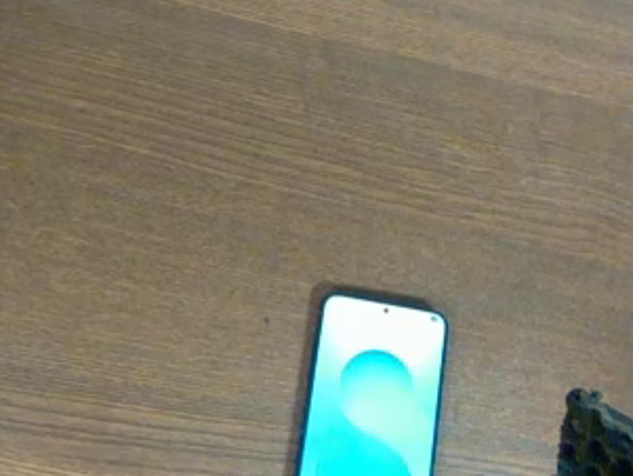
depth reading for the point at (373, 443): 39.0 cm
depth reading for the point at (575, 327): 44.0 cm
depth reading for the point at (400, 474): 39.0 cm
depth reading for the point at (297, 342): 39.8 cm
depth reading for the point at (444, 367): 41.2 cm
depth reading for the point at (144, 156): 39.6 cm
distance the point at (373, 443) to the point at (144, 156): 20.9 cm
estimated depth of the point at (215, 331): 38.8 cm
